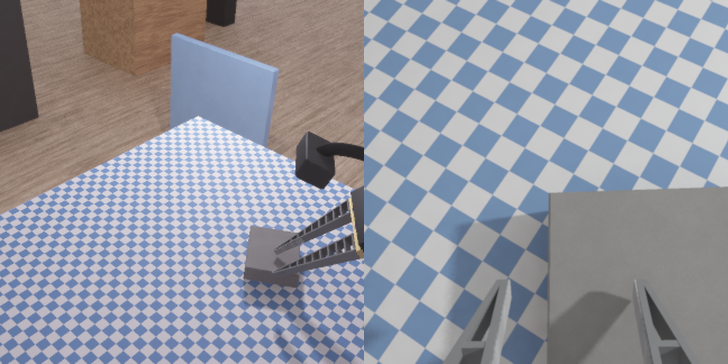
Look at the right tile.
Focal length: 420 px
Q: how far is it pixel (x=546, y=109) to the box seen at (x=688, y=265)
Tell me briefly.
A: Straight line: 0.091 m.
Q: Tell me the distance from the viewpoint to the box seen at (x=688, y=265). Tell me briefly.
A: About 0.135 m.
Q: How far off is pixel (x=664, y=91) from whoever took this picture? Answer in a sentence.
A: Its depth is about 0.183 m.
